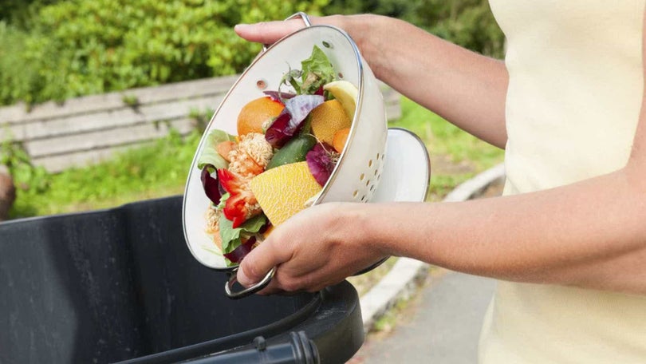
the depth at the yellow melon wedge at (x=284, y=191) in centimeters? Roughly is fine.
~111cm
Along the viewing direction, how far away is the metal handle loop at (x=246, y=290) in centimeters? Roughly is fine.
~106cm
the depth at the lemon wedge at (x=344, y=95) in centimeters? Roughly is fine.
~115cm
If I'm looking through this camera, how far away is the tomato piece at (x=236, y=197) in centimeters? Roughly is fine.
~114cm
